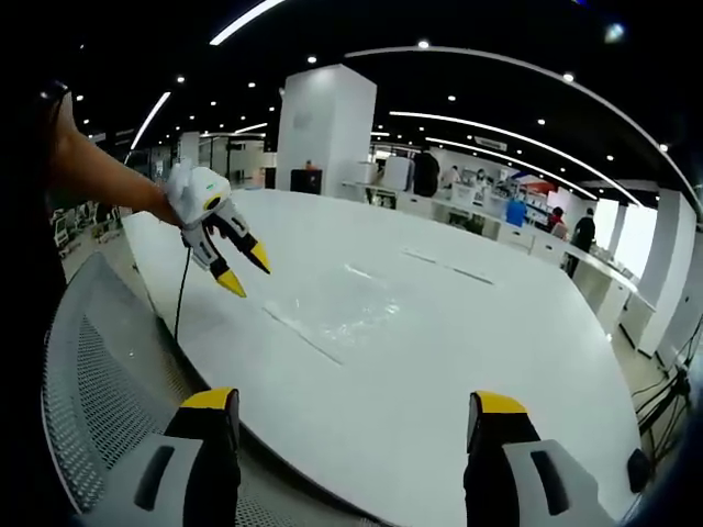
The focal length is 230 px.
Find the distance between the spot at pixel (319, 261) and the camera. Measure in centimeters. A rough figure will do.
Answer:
53 cm
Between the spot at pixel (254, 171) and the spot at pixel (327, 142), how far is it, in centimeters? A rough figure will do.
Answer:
358 cm
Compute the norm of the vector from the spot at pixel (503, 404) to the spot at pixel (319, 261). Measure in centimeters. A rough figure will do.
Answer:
49 cm
